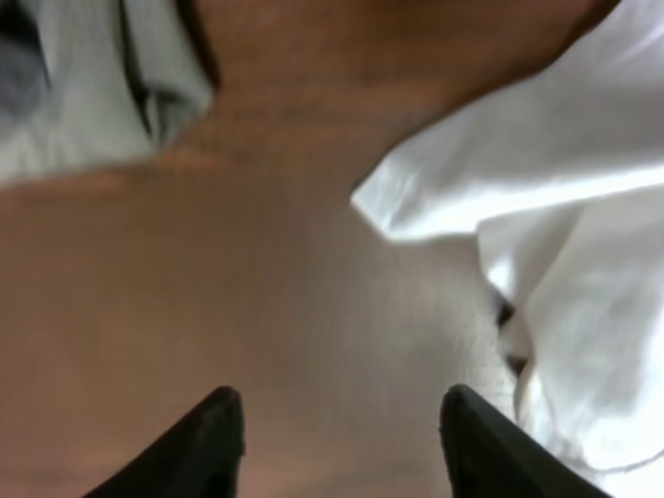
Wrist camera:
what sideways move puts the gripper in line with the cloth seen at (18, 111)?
left 14.2 cm
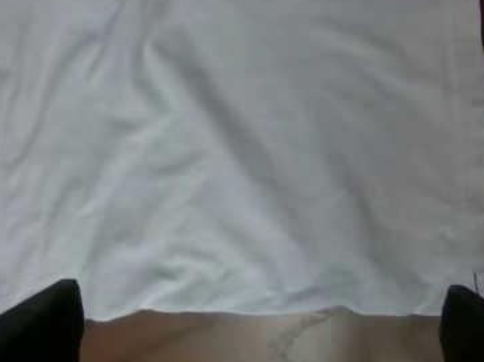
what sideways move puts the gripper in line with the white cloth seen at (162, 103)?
left 7.4 cm
